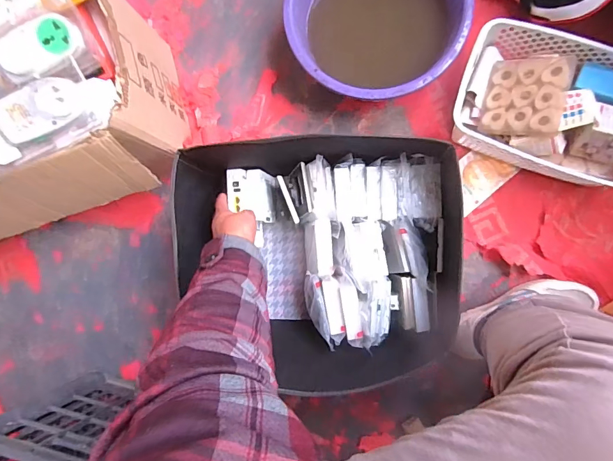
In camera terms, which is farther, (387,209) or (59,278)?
(59,278)

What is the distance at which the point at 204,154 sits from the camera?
0.631m

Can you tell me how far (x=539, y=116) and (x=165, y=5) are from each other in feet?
2.397

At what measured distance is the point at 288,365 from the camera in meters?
0.640

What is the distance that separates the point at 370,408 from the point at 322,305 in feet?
0.741

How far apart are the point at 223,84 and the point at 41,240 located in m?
0.490

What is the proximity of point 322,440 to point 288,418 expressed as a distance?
0.544 metres

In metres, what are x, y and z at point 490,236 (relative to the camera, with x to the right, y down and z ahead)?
(0.330, 0.012, 0.688)

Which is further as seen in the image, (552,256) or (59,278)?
(59,278)

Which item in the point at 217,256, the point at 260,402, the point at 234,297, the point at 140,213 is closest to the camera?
the point at 260,402

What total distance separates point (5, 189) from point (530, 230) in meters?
0.817

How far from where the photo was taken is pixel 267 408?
0.844 ft

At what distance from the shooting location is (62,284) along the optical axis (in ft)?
2.742

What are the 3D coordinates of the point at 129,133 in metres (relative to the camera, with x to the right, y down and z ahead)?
(-0.247, -0.135, 0.571)

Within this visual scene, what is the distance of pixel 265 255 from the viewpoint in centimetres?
74.9

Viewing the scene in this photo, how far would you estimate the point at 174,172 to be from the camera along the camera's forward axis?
1.950ft

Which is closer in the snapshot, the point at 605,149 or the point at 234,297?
the point at 234,297

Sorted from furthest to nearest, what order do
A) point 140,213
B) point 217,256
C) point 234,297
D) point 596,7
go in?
point 140,213
point 596,7
point 217,256
point 234,297

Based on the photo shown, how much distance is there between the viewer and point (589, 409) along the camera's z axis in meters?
0.240

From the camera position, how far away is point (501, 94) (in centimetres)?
64.7

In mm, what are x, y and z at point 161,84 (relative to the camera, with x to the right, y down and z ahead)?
(-249, -251, 705)

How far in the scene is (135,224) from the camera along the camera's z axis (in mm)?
800

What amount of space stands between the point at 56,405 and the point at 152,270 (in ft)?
0.902
